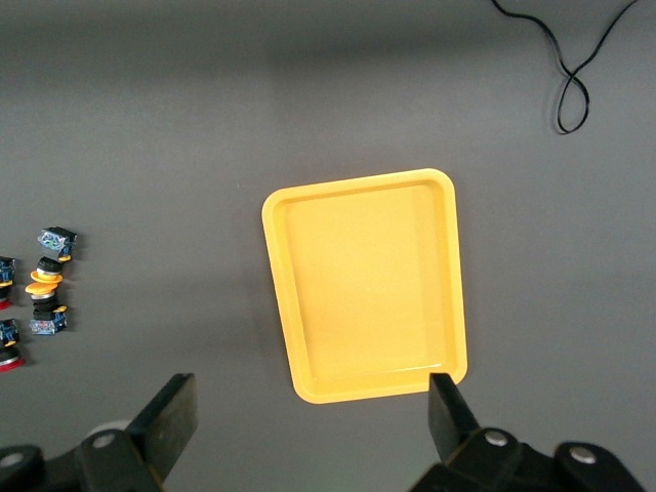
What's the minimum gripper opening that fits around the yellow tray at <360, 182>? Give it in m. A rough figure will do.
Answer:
0.27 m, roughly.
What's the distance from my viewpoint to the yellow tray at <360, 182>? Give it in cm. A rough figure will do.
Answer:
The yellow tray at <360, 182> sits about 54 cm away.
